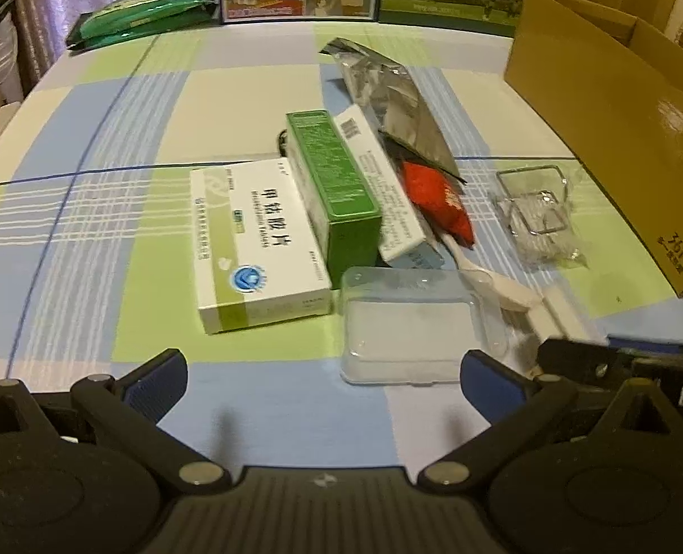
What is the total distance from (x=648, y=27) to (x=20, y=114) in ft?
2.618

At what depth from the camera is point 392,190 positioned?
0.796 ft

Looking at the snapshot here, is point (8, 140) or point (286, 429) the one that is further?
point (8, 140)

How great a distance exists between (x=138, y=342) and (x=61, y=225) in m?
0.128

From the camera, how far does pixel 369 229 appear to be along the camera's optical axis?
0.724 ft

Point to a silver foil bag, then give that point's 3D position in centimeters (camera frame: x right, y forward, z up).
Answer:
[395,103], at (4.0, 28.5, 12.6)

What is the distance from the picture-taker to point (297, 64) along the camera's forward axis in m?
0.424

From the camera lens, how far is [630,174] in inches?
11.76

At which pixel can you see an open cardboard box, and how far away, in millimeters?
[632, 139], 286 millimeters

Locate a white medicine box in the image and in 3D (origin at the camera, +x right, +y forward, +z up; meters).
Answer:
(259,243), at (-0.046, 0.236, 0.019)

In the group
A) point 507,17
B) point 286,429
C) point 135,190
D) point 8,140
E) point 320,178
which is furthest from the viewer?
point 507,17

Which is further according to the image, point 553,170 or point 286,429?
point 553,170

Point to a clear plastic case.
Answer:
(407, 328)

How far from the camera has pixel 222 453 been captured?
185mm

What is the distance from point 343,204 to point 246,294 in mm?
69

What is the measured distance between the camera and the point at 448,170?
0.300m

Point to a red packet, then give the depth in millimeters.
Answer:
(437, 203), 255 millimeters

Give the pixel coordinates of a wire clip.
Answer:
(538, 212)

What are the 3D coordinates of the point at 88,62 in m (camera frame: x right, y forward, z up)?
(-0.326, 0.419, 0.274)

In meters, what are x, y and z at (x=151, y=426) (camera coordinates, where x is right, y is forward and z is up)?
(-0.037, 0.073, -0.030)

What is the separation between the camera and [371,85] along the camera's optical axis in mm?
310

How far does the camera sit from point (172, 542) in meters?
0.045

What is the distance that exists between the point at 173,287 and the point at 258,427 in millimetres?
102
